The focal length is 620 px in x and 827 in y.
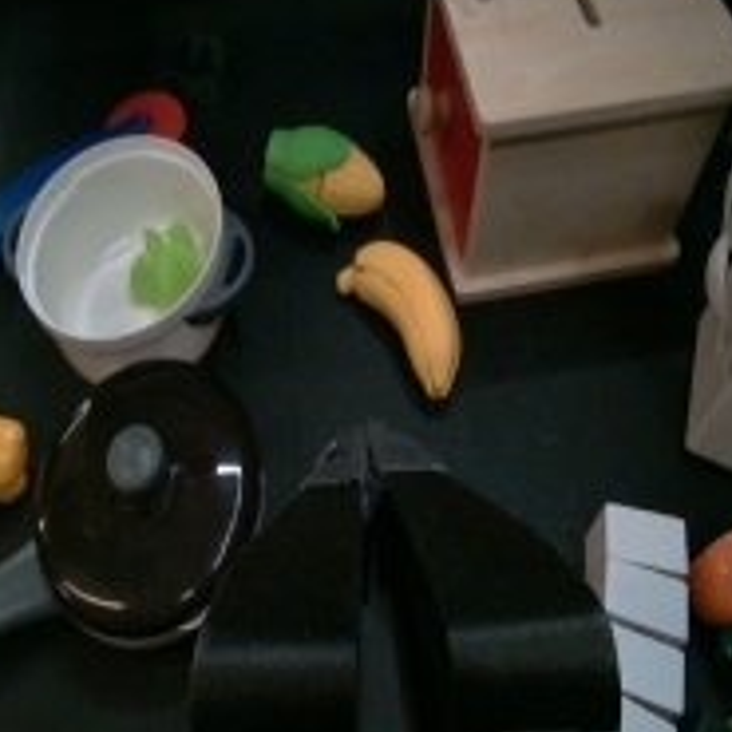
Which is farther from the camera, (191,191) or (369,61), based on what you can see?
(369,61)

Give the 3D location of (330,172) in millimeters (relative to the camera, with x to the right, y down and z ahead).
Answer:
(-25, -100, 429)

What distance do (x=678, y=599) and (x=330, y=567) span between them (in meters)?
0.257

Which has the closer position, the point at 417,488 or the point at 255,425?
the point at 417,488

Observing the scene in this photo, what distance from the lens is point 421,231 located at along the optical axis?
0.444m

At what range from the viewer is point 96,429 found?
304 mm

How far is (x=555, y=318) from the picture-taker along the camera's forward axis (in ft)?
1.351

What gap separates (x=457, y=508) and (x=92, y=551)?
23.1cm

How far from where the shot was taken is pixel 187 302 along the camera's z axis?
34.2 centimetres

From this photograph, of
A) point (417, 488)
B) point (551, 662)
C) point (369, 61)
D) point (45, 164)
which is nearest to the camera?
point (551, 662)

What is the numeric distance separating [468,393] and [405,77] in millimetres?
245

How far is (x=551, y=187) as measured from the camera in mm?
365

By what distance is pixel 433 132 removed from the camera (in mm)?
443

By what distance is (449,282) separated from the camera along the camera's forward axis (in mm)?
422

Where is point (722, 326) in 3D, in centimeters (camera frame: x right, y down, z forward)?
(17.3, -1.4, 30.9)

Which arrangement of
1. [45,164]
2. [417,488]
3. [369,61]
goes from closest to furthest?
[417,488] → [45,164] → [369,61]

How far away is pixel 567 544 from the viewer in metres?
0.339

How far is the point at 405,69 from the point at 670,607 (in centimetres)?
38.2

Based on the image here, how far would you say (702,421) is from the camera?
0.347 metres

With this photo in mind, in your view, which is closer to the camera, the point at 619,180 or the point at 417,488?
the point at 417,488

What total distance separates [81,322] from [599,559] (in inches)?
12.56

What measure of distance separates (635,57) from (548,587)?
322 mm

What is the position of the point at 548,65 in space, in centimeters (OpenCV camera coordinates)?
(9.7, -12.0, 33.6)
